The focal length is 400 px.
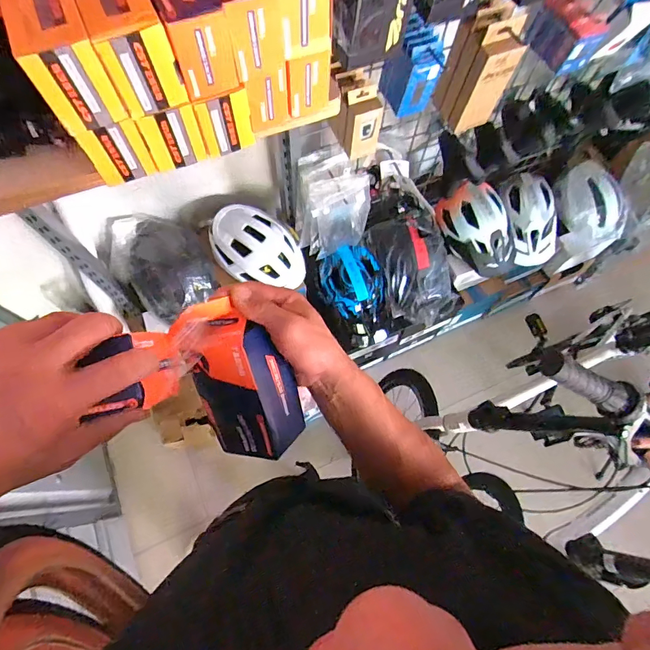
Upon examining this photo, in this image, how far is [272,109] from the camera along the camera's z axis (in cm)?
48.1

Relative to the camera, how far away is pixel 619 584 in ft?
2.454

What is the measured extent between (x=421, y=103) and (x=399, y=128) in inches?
6.07

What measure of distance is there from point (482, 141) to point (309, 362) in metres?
0.933

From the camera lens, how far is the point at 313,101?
49.8 cm

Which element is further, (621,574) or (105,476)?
(105,476)

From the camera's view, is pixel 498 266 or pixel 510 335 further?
pixel 510 335

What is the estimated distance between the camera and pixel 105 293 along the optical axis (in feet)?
3.737

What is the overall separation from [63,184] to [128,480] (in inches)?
47.52

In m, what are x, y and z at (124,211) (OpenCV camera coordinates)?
(-0.535, -0.303, 1.063)

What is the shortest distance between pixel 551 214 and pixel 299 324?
1.258 m

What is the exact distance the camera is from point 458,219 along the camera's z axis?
3.958 feet

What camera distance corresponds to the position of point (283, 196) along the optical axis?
1.104 metres

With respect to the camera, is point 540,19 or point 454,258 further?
point 454,258

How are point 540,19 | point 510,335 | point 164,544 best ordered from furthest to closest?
point 510,335, point 164,544, point 540,19

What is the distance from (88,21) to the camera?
0.338 meters

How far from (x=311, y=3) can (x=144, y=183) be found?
31.90 inches

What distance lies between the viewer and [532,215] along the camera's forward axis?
1286 mm

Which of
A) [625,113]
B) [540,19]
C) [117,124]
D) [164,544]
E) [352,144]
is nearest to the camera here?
[117,124]

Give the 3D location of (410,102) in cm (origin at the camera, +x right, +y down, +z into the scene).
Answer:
(16.9, -44.2, 79.1)

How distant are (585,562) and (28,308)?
1.527 metres

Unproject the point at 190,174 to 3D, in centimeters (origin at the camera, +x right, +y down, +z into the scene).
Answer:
(-36.0, -40.2, 106.7)

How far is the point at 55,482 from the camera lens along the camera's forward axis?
112.8 cm
